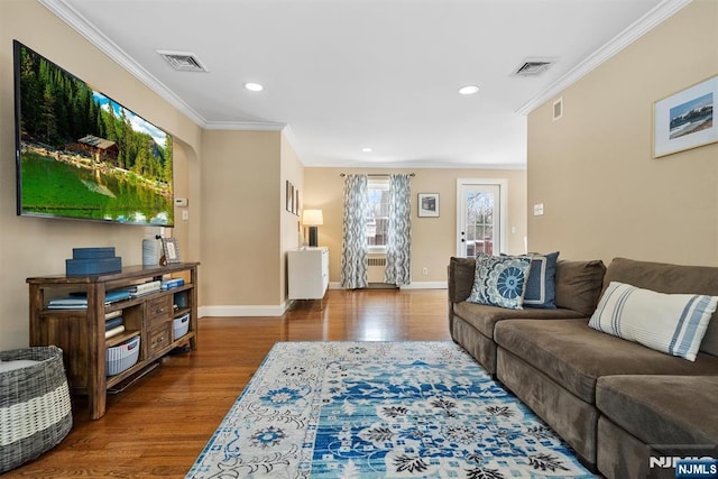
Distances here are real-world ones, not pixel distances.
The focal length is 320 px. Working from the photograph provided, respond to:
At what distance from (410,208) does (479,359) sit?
165 inches

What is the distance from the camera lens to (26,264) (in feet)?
6.01

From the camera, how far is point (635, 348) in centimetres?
157

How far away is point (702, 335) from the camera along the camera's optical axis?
4.80ft

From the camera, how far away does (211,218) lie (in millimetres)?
4109

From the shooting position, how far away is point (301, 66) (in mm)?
2684

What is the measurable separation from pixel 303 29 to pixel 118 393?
273 cm

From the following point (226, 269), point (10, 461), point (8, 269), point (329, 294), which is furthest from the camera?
point (329, 294)

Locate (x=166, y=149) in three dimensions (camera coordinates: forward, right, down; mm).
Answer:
(2980, -1794, -837)

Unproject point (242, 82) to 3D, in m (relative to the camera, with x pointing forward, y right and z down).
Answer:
(2.97, -1.08, -1.46)

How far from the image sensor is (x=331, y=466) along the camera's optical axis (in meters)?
1.42

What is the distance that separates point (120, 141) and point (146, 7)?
92cm

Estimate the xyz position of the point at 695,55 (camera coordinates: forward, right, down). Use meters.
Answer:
(1.86, 1.95, -1.07)

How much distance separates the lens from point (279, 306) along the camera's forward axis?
416cm

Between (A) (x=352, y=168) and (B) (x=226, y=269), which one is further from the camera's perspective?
(A) (x=352, y=168)

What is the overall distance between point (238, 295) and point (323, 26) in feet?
10.5

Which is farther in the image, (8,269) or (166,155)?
(166,155)

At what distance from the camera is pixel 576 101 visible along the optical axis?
2828 mm

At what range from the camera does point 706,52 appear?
5.89 feet

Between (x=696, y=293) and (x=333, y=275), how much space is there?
5321 millimetres

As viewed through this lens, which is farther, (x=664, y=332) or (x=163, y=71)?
(x=163, y=71)

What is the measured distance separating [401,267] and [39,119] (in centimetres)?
539

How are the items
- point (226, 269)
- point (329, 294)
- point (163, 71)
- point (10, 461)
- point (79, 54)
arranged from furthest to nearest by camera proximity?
point (329, 294)
point (226, 269)
point (163, 71)
point (79, 54)
point (10, 461)
